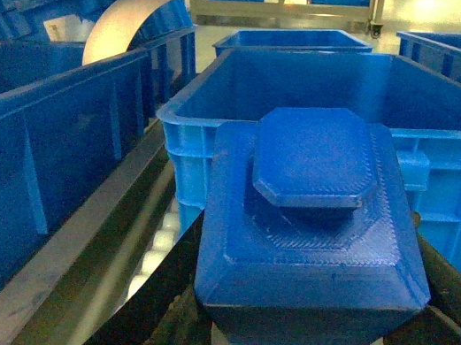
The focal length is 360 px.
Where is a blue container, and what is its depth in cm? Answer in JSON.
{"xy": [352, 283], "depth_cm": 6.0}
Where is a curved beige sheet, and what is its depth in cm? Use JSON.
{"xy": [114, 31], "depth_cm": 59.1}
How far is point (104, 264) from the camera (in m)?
0.372
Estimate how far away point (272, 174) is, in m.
0.061
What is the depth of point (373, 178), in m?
0.063
